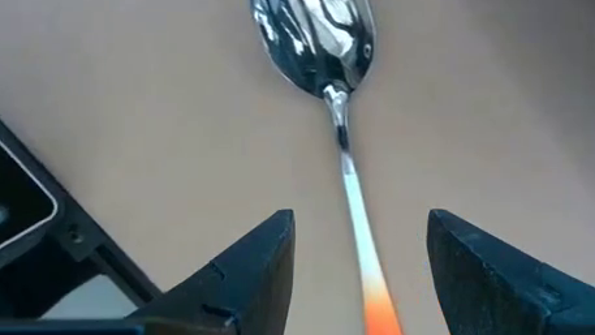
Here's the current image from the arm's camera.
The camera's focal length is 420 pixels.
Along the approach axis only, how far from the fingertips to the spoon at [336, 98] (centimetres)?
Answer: 5.4 centimetres
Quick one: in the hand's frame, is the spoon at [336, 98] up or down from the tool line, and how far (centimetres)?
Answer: 2.3 centimetres up
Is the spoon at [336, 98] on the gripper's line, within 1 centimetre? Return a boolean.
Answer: false
